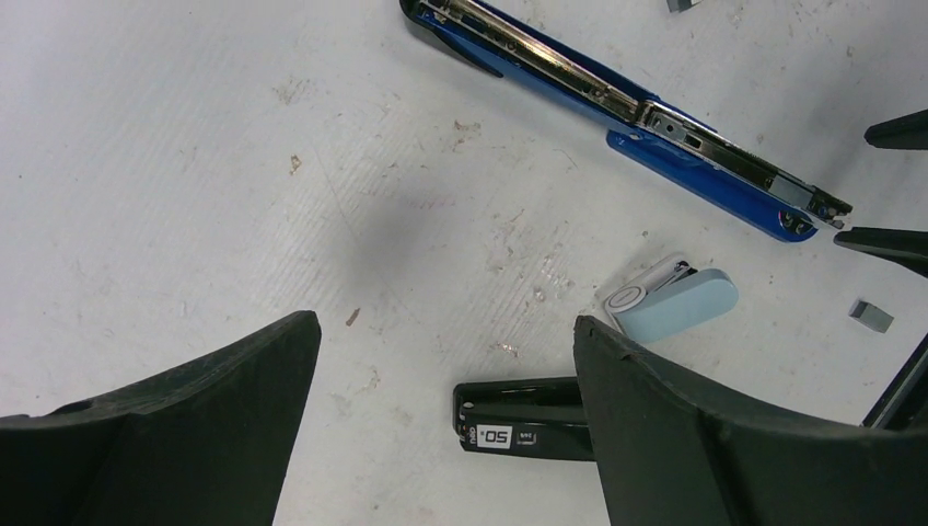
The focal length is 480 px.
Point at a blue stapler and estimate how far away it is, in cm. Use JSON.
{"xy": [656, 134], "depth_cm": 25.6}
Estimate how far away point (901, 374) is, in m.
0.336
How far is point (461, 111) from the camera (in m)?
0.269
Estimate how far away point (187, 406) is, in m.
0.079
